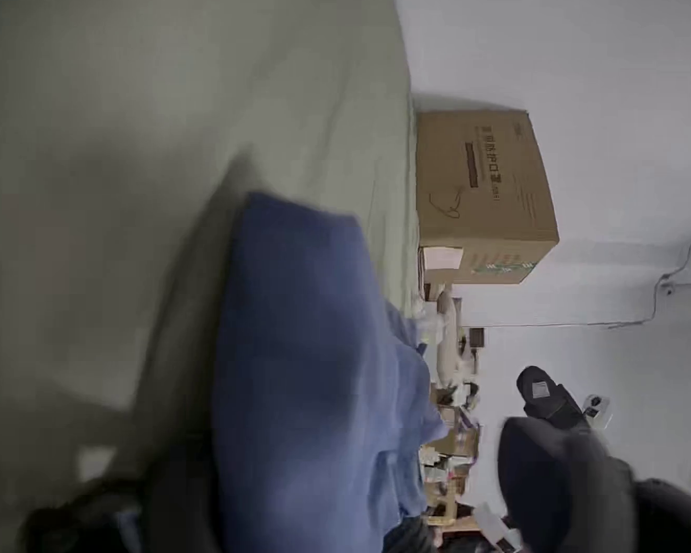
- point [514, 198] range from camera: 0.89 metres
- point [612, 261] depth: 1.99 metres
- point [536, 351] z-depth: 2.88 metres
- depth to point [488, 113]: 1.03 metres
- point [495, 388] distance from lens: 2.91 metres
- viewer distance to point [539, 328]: 2.95 metres
